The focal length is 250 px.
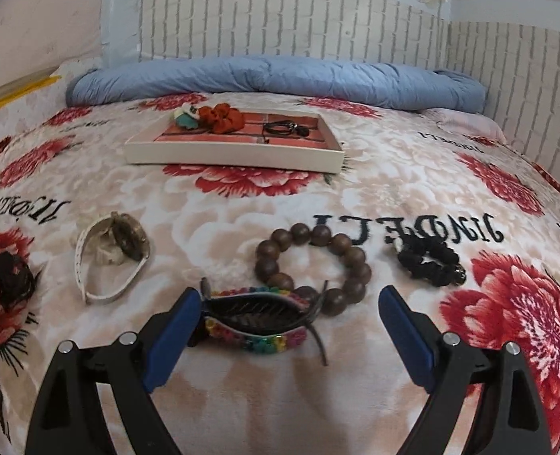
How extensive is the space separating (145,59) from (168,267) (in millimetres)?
1486

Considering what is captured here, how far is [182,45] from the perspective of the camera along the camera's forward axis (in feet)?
3.31

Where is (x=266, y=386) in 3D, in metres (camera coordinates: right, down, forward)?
(-0.008, 0.086, 0.113)

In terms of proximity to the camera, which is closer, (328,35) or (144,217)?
(144,217)

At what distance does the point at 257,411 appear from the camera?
10.1 centimetres

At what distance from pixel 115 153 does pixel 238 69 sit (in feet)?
2.13

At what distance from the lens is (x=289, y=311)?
0.13m

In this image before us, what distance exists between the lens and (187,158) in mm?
325

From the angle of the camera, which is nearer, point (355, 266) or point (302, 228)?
point (355, 266)

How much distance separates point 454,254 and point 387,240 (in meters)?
0.07

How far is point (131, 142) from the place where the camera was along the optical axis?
307mm

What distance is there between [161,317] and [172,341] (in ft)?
0.04

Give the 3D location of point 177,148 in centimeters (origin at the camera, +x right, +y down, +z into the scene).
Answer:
(-14.5, -11.0, 31.5)

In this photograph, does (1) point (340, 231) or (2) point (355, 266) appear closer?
(2) point (355, 266)

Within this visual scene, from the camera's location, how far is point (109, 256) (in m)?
0.17

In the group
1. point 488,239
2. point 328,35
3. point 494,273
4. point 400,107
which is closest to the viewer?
point 494,273

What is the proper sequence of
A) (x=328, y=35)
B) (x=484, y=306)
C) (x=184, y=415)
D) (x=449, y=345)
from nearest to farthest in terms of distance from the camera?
1. (x=449, y=345)
2. (x=184, y=415)
3. (x=484, y=306)
4. (x=328, y=35)

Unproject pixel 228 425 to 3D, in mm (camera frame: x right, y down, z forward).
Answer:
(-27, 101, 93)

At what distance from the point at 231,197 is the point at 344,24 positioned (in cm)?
131.2

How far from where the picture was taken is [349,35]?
995 mm

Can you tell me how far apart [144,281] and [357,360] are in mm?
165

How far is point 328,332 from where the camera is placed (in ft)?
0.48

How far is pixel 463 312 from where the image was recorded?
15.0cm
